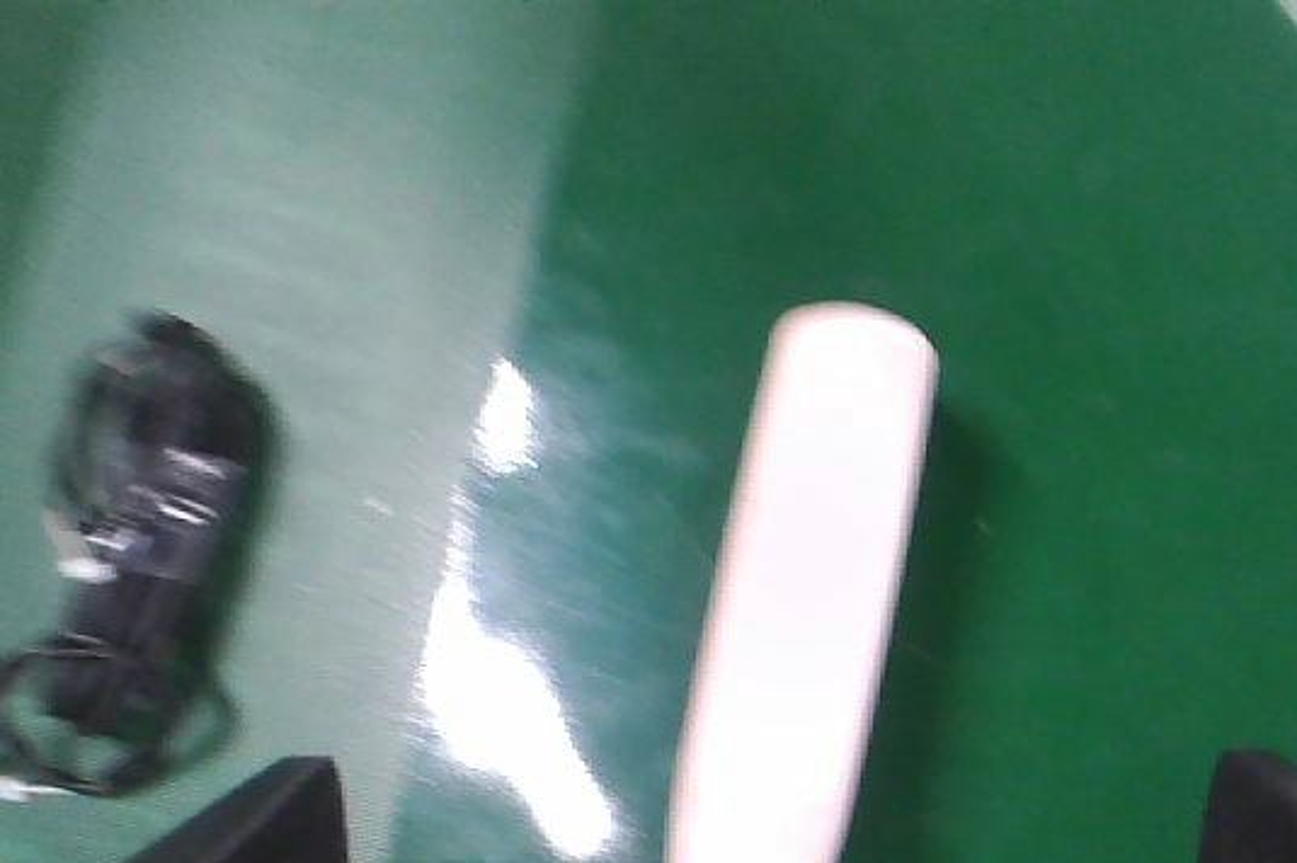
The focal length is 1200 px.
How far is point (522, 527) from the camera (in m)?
0.334
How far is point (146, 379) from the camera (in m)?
0.343
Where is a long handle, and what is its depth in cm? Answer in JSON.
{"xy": [806, 587], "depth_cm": 26.8}
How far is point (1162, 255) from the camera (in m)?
0.342
